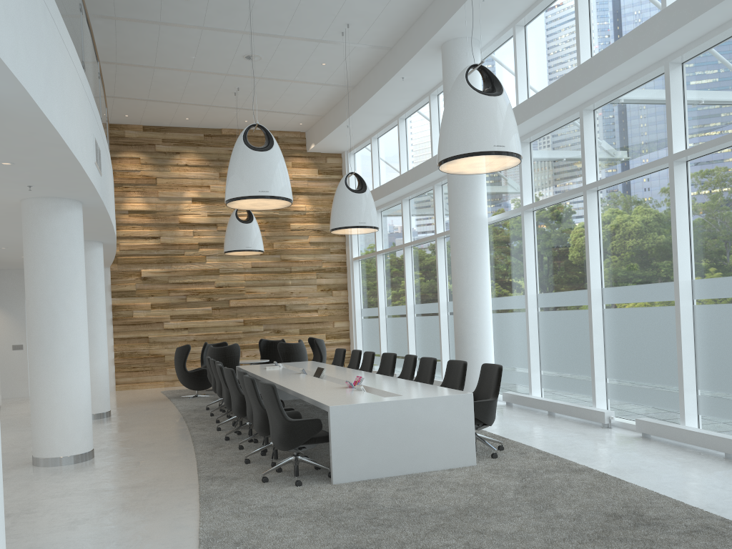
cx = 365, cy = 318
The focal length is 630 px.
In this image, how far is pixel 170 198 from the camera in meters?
16.3

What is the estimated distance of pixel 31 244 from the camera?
7294 mm

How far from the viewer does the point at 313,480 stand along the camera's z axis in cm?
605

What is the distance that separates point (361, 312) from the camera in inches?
687

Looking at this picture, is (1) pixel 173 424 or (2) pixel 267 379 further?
(1) pixel 173 424

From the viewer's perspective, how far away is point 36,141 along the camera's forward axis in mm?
5167

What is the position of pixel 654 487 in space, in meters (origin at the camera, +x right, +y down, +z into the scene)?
(2.43, 1.43, 5.35)

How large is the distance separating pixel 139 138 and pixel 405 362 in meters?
10.6

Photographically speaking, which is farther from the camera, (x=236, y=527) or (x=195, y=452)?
(x=195, y=452)

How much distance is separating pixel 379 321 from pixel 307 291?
8.25 ft

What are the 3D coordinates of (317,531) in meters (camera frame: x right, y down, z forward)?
(-0.35, 1.54, 4.59)

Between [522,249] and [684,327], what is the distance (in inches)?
148

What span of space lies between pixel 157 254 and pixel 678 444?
13103mm

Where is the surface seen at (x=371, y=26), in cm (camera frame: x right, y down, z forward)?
(10, -517, 1125)

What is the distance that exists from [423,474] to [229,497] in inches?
72.4

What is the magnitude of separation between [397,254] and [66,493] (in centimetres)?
1040

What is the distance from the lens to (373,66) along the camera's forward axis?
13.1 metres

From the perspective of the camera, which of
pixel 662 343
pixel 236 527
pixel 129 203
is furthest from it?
pixel 129 203

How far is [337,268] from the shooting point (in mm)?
17569

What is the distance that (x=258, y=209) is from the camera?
8673 mm

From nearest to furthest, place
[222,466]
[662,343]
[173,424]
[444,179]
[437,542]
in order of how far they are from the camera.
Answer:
[437,542] < [222,466] < [662,343] < [173,424] < [444,179]

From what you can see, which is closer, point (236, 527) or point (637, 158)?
point (236, 527)

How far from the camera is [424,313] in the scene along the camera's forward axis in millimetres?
14096
